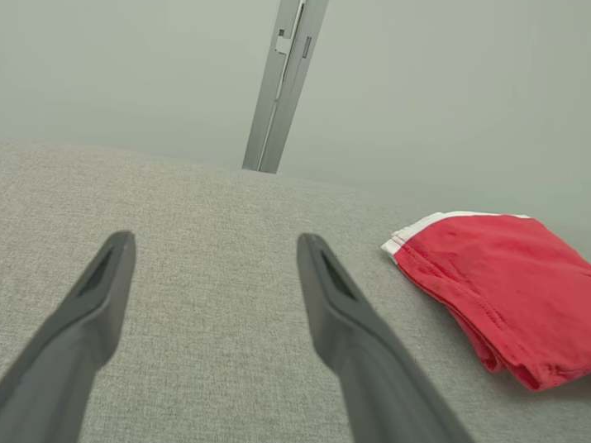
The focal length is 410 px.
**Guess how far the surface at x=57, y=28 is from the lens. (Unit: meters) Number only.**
0.615

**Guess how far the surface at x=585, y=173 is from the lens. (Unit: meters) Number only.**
0.963

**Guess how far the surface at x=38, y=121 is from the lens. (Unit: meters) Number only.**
0.683

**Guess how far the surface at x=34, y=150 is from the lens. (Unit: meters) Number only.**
0.393

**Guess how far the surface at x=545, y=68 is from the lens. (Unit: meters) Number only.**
0.824

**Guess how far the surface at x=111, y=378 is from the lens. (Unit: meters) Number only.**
0.197

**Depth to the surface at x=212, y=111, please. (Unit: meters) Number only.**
0.742

